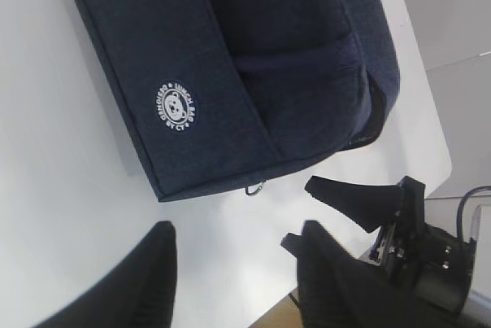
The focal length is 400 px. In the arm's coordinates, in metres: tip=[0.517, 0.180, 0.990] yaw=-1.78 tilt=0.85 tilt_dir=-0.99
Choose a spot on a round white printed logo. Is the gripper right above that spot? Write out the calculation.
Round white printed logo: pixel (175, 107)
Where the gripper would land: (38, 233)
Error right in the picture ≈ 0.053 m
Error up in the picture ≈ 0.085 m
Picture right, in the arm's axes = (cos(yaw), sin(yaw)) = (cos(-1.78), sin(-1.78)) = (-0.208, -0.978)
Picture up, in the arm's axes = (-sin(yaw), cos(yaw)) = (0.978, -0.208)
Move = error right × picture right + error up × picture up = 0.053 × (-0.208, -0.978) + 0.085 × (0.978, -0.208) = (0.072, -0.070) m
New position = tip + move = (0.517, 0.180) + (0.072, -0.070) = (0.589, 0.110) m
Length of the move = √(0.072² + (-0.070)²) = 0.100 m
Lined up (within 0.02 m)? 0.100 ≥ 0.02, so no
